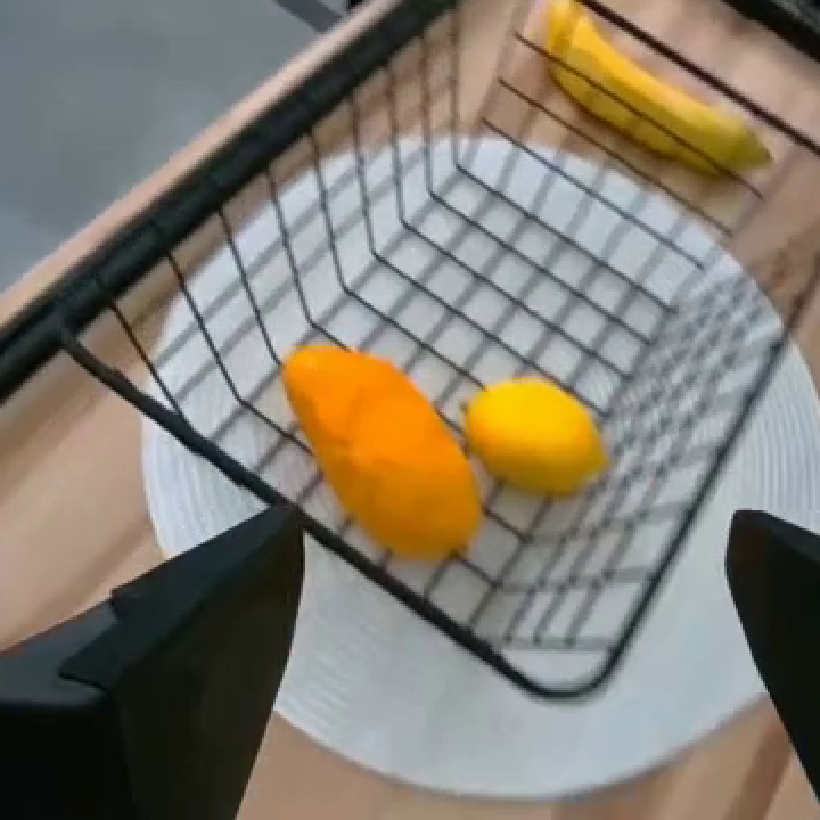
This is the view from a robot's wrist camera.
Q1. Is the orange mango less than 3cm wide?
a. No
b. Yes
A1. a

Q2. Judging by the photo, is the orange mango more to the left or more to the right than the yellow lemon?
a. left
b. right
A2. a

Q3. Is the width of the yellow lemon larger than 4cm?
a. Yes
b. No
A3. a

